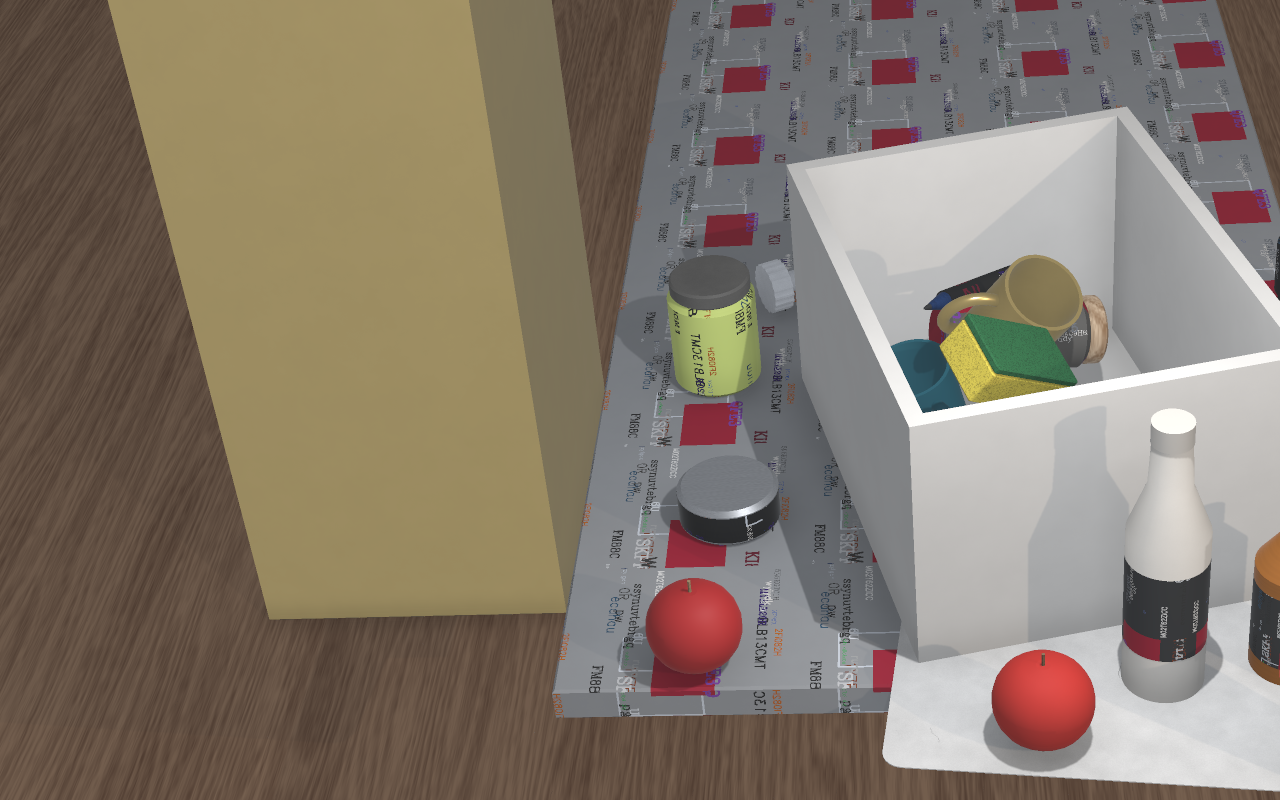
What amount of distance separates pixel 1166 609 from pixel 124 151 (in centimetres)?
318.0

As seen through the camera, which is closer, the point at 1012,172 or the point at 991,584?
the point at 991,584

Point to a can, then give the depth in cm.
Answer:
(728, 500), 178.3 cm

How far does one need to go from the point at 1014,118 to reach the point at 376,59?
745 millimetres

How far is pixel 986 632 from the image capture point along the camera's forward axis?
164.3 centimetres

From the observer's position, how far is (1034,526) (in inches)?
62.73

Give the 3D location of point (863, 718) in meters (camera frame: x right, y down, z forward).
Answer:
(0.285, 0.407, 2.784)

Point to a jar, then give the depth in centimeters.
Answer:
(713, 326), 191.8 centimeters

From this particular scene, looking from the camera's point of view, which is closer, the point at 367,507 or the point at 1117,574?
the point at 1117,574

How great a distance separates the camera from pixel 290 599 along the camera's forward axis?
3.040 metres

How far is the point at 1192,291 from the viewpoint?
1.752 metres

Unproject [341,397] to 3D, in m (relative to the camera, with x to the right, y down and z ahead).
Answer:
(-0.388, -0.003, 2.832)

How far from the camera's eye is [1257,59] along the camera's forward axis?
414.8 centimetres

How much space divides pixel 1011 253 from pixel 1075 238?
0.058 metres

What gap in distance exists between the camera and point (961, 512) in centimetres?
157.5

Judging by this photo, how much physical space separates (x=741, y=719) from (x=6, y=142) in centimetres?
233.2

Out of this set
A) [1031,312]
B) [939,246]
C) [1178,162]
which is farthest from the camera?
[1178,162]

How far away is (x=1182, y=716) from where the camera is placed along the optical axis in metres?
1.574

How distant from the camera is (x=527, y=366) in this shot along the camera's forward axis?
277.9 cm
